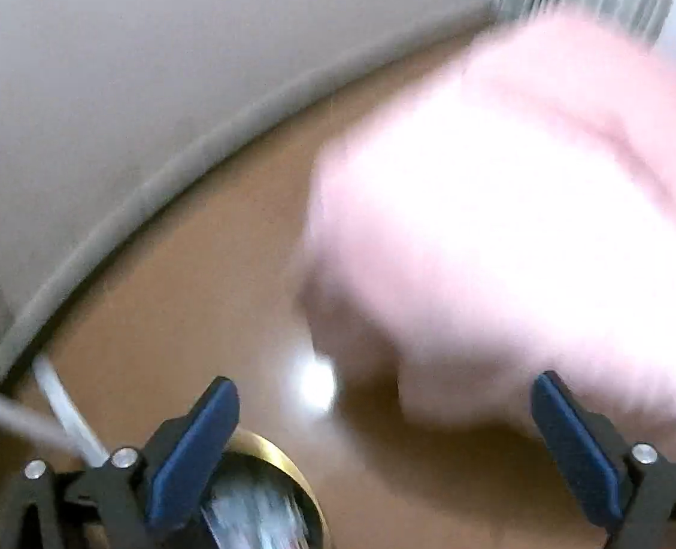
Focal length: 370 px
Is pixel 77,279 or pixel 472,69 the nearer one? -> pixel 472,69
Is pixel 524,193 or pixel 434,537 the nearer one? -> pixel 524,193
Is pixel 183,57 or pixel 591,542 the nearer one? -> pixel 591,542
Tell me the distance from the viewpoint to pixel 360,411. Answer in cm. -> 68.9
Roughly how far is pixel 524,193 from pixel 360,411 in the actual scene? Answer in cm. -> 50.1
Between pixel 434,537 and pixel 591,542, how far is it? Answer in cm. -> 34.7
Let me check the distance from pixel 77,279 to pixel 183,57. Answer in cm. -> 62.1
